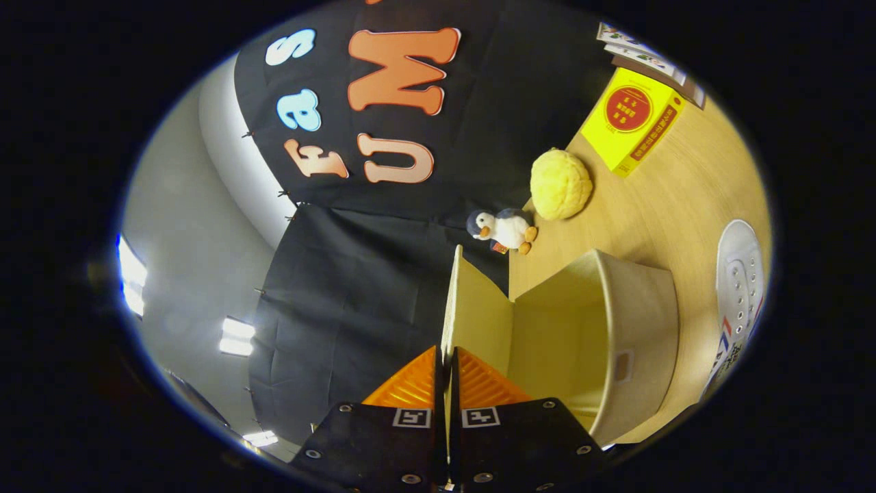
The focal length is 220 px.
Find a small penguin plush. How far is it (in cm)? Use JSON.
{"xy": [506, 228], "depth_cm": 65.6}
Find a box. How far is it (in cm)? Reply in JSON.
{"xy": [579, 339], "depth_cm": 32.8}
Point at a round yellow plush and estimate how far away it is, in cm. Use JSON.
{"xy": [561, 185], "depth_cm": 39.5}
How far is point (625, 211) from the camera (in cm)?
31.1
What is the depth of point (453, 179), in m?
0.874
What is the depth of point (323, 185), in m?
1.039
